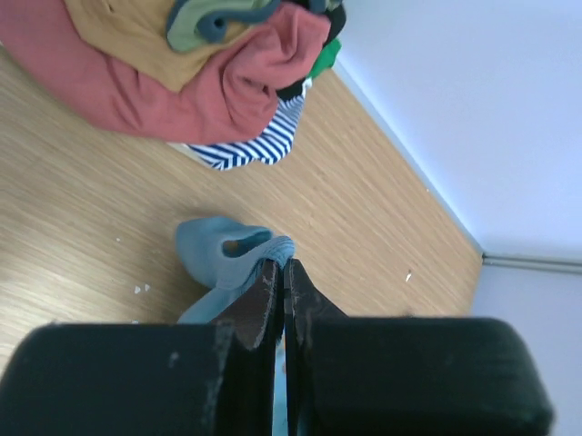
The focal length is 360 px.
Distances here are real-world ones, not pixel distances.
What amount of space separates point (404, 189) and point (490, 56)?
29.1cm

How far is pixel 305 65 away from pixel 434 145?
0.430 meters

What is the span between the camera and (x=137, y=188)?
15.41 inches

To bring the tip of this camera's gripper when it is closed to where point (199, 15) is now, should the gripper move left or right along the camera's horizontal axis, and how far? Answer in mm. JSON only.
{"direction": "left", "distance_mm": 71}

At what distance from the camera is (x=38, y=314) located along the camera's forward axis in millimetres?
335

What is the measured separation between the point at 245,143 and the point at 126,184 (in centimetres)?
13.7

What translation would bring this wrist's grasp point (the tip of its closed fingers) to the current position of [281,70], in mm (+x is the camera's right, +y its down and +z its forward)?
(-6, -154, 174)

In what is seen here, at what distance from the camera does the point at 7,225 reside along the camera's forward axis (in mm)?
320

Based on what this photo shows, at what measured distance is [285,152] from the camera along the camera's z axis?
1.374ft

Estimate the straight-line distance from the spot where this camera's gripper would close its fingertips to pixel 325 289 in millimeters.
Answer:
439

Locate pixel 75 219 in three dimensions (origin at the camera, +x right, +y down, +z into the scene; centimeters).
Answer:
(-21.6, -0.1, 35.4)

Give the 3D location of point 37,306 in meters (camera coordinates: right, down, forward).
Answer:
(-0.241, 0.082, 0.334)

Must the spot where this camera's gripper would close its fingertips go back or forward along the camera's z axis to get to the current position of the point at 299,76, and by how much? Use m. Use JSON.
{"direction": "forward", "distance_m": 0.184}

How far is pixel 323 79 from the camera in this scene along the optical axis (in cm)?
56.6

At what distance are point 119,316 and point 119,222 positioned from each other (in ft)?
0.330

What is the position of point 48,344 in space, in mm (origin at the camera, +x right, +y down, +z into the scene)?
(-22, 11, 32)

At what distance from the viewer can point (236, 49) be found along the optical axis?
31.8 cm

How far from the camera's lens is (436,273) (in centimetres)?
79.6

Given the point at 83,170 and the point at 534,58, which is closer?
the point at 83,170

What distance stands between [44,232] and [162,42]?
0.210 m

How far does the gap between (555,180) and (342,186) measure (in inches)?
14.84

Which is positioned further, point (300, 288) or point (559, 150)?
point (559, 150)

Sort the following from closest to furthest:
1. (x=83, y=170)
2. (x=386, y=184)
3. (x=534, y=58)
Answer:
1. (x=83, y=170)
2. (x=534, y=58)
3. (x=386, y=184)

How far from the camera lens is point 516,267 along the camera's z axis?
92.5cm

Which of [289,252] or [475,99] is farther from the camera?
[475,99]

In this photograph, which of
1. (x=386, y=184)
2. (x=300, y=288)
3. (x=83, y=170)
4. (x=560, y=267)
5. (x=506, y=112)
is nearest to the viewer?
(x=300, y=288)

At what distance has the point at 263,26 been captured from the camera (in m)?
0.321
